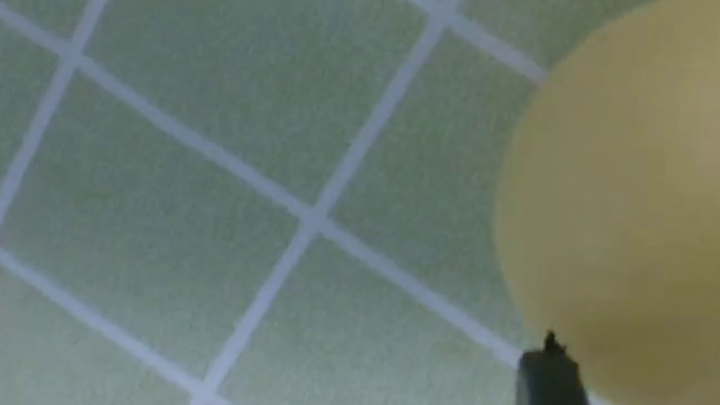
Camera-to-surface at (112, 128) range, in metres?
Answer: roughly 0.178 m
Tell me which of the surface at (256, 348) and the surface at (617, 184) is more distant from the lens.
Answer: the surface at (256, 348)
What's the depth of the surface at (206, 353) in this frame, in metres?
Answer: roughly 0.186 m
